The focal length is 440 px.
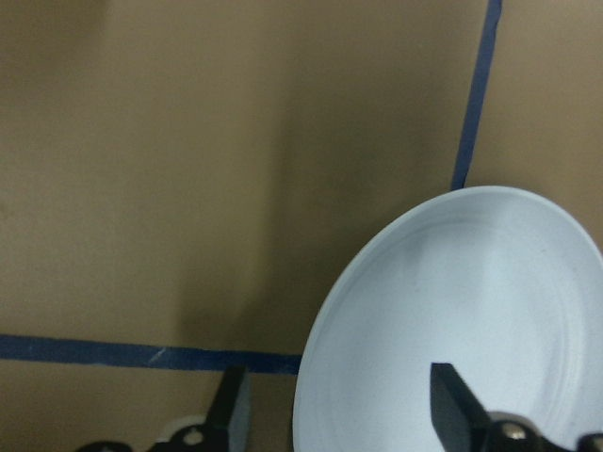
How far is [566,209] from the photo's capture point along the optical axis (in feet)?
0.884

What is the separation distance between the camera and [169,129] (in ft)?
0.621

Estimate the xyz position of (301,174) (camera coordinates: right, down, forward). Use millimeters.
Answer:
(-1, -26, 211)

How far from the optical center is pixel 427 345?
0.240 metres

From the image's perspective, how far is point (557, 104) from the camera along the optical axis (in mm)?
261

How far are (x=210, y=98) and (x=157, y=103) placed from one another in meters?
0.023

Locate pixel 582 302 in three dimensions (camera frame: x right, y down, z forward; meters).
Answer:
(0.164, 0.044, 0.256)

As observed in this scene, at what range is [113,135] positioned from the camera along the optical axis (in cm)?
18.2

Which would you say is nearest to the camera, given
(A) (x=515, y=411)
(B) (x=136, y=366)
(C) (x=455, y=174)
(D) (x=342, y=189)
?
(B) (x=136, y=366)

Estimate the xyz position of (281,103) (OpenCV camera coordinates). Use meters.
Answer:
(-0.011, -0.058, 0.205)

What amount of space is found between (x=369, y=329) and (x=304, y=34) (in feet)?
0.489

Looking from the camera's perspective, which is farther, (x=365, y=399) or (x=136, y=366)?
(x=365, y=399)

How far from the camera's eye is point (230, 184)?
0.657ft

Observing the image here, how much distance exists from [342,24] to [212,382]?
0.182 meters

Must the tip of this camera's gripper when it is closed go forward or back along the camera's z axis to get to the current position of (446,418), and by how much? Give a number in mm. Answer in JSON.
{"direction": "back", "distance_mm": 25}

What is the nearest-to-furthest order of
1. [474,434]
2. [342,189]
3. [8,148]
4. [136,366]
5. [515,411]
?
[474,434]
[8,148]
[136,366]
[342,189]
[515,411]

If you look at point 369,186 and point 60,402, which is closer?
point 60,402

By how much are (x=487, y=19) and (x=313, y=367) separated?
207mm

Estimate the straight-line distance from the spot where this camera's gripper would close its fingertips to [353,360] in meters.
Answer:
0.065

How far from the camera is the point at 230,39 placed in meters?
0.194

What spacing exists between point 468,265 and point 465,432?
0.457 feet

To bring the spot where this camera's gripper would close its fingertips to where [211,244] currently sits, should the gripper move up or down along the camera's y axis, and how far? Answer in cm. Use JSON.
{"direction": "up", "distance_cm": 5.0}

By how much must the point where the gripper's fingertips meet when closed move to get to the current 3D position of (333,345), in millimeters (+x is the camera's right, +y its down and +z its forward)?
(2, 1, 56)

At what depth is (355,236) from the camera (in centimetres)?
22.4

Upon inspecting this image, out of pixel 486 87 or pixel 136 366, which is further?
pixel 486 87

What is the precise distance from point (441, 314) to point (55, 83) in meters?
0.215

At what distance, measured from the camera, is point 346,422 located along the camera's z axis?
0.734 feet
